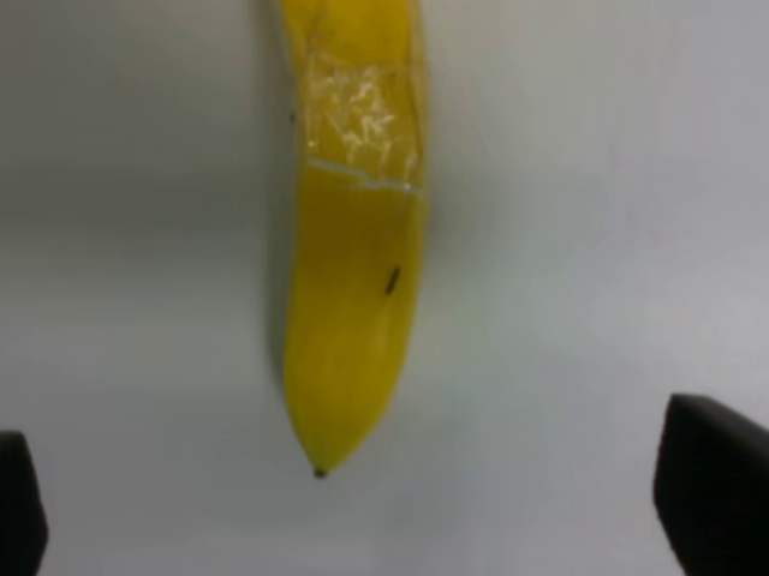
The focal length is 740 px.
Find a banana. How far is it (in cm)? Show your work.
Position in the image: (356, 51)
Edge pixels: (297, 238), (423, 236)
Size in the image = √((423 − 297)² + (238 − 236)²) = 126 px
True size ≈ 3.1 cm
Distance from the camera = focal length × true size / size in the image = 740 × 3.1 / 126 = 18.2 cm
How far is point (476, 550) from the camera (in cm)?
22.3
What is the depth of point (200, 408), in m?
0.213
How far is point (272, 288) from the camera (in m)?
0.204
